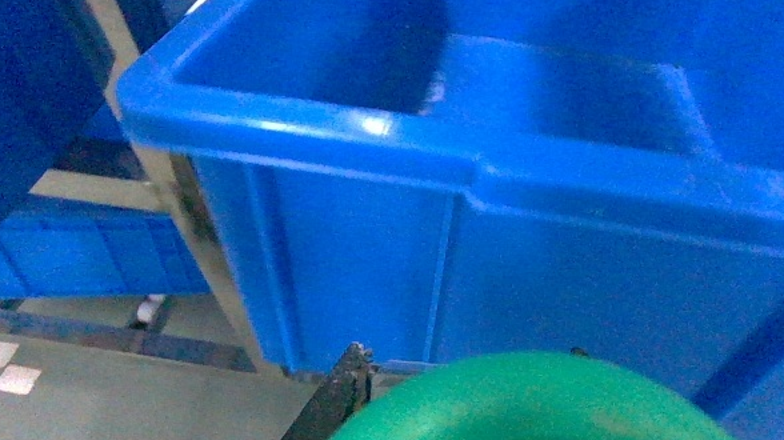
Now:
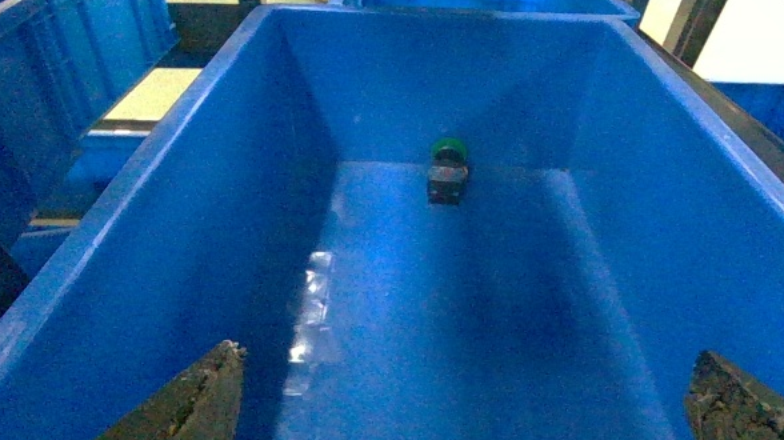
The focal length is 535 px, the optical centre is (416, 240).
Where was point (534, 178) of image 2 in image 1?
[646, 69]
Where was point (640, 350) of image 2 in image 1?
hidden
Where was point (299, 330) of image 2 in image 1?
hidden
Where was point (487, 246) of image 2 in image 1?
[594, 119]
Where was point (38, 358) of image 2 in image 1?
[236, 29]
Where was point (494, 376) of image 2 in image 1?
hidden
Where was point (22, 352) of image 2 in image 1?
[227, 13]
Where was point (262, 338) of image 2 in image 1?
hidden
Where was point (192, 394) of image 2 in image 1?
on the gripper
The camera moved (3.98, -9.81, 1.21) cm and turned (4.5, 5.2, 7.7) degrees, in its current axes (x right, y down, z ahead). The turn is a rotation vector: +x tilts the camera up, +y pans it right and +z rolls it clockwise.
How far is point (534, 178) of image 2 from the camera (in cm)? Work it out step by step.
In image 1: (646, 69)
Lens distortion: small
Corrected for the turn = (646, 69) rotated by (-4.5, -5.2, -7.7) degrees = (566, 94)
Shift in y = 94 − 178 = -84 px
Pixels from centre = 94 − 240 = -146 px
Depth = (focal length × move down − pixels from centre × move ahead) ÷ shift = (535 × (-9.81) − (-146) × 1.21) ÷ (-84) = (-5248.35 − (-176.66)) ÷ (-84) = -5071.69 ÷ (-84) = 60.4 cm
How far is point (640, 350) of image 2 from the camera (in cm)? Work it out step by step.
In image 1: hidden, so can't triangulate
Depth ≈ 40.6 cm
